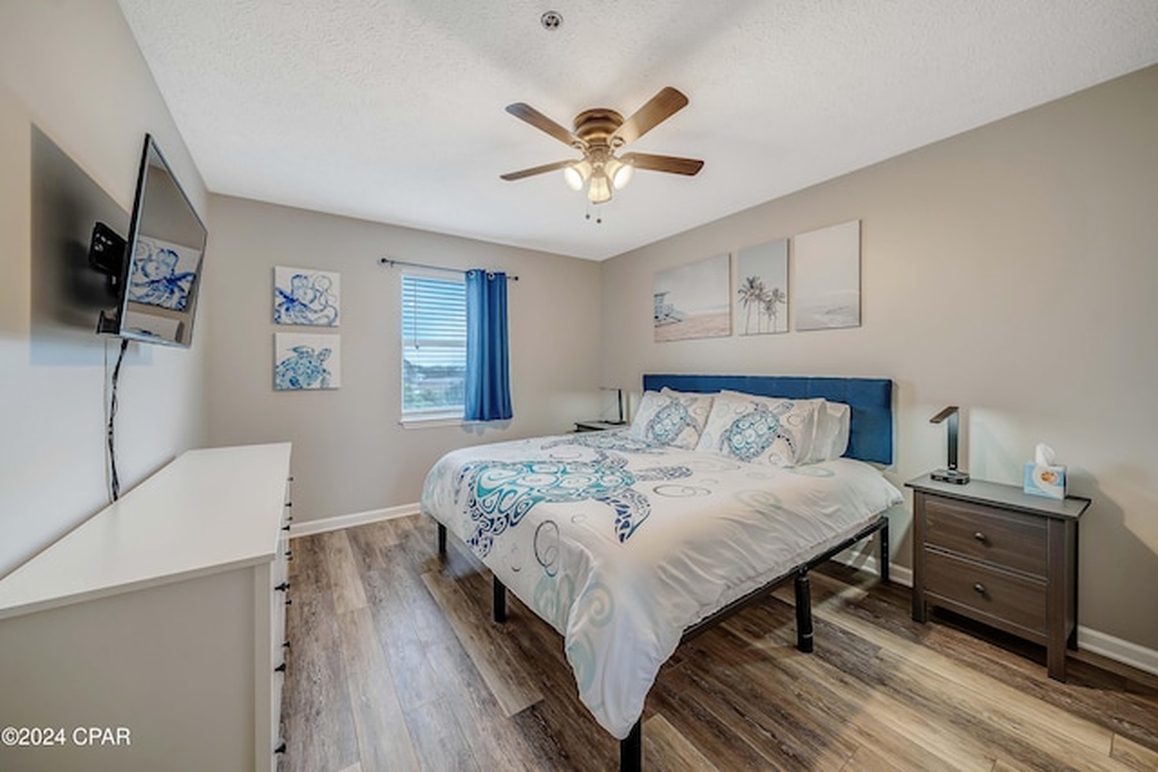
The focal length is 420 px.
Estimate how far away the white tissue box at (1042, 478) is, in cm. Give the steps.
Edge pixels: (1023, 480), (1065, 480)
Real span ≈ 19.5 cm
Span in pixels = 1065 − 1023 = 42 px
Distance from the camera = focal length × real span / span in pixels = 420 × 19.5 / 42 = 195.0 cm
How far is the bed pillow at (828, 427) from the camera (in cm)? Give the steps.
Edge pixels: (837, 402), (826, 460)
Real span ≈ 37.6 cm
Span in pixels = √((837 − 826)² + (460 − 402)²) = 59 px
Distance from the camera = focal length × real span / span in pixels = 420 × 37.6 / 59 = 267.7 cm
